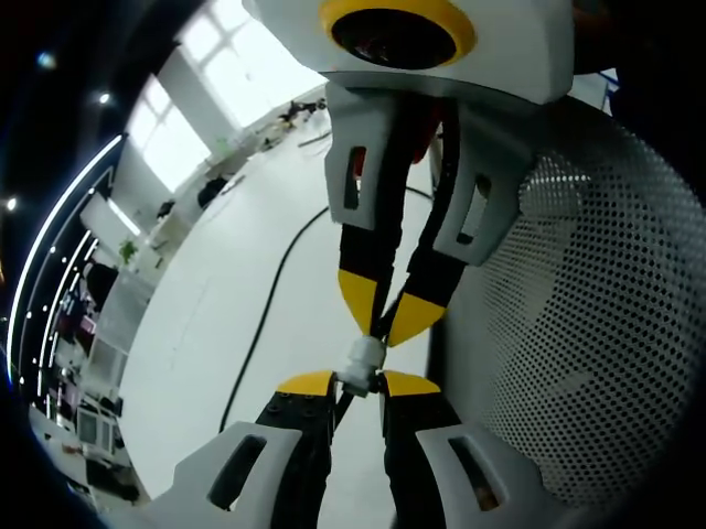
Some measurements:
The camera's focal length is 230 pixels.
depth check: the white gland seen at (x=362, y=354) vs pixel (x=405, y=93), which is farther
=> white gland seen at (x=362, y=354)
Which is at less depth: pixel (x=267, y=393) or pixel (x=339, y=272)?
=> pixel (x=339, y=272)
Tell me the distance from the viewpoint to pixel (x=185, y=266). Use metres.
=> 0.73
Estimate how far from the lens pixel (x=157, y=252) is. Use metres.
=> 3.51
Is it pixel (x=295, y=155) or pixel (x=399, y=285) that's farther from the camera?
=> pixel (x=295, y=155)
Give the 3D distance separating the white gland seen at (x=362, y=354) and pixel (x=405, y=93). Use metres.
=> 0.11
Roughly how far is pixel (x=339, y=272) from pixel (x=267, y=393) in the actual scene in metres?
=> 0.27
